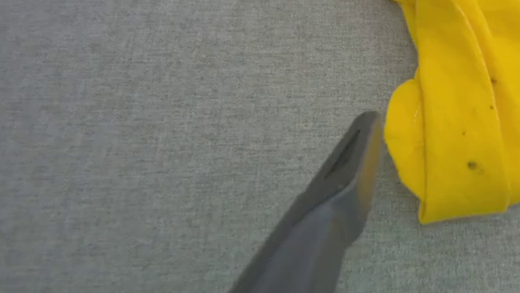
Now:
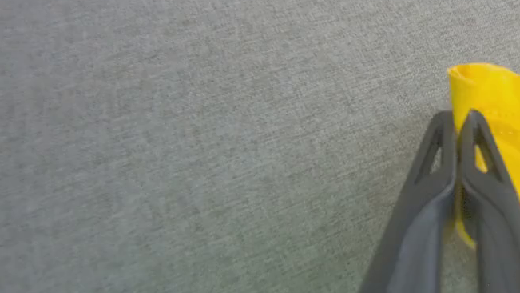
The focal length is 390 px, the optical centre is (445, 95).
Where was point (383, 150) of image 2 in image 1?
out of view
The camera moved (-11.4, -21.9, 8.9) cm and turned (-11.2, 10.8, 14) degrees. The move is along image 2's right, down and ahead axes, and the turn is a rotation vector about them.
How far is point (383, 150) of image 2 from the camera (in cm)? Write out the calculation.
Match in image 1: out of view, so can't triangulate
Depth ~ 12.7 cm
